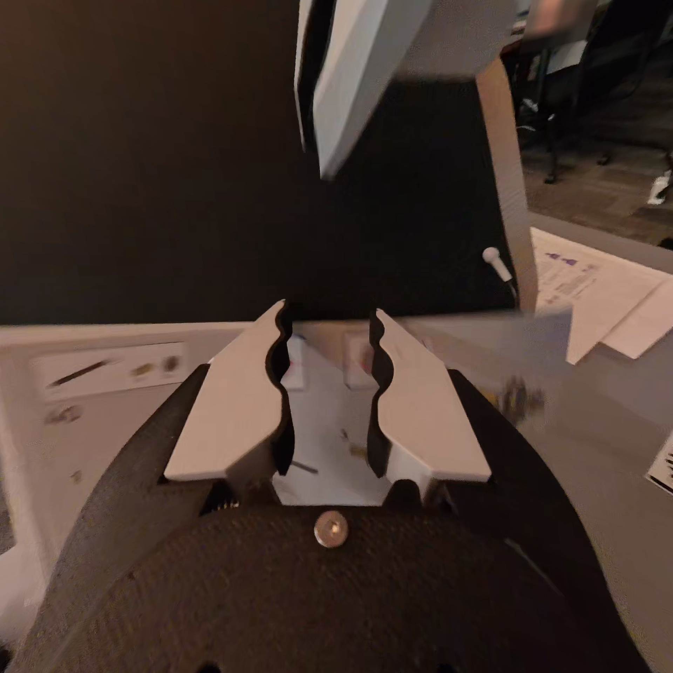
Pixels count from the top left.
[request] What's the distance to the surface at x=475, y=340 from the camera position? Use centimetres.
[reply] 17.2 centimetres
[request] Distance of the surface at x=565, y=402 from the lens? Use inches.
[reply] 13.1 inches
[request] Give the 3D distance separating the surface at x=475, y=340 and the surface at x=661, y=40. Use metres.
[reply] 5.088 metres
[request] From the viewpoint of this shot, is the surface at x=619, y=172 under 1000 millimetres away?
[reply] no
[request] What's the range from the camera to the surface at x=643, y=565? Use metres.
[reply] 0.239 metres
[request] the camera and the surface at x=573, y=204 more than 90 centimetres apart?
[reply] yes
